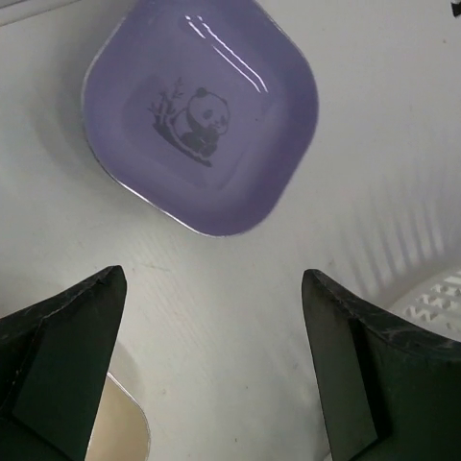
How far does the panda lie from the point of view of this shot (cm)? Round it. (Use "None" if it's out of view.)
26 cm from the camera.
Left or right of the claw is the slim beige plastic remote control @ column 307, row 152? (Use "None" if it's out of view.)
None
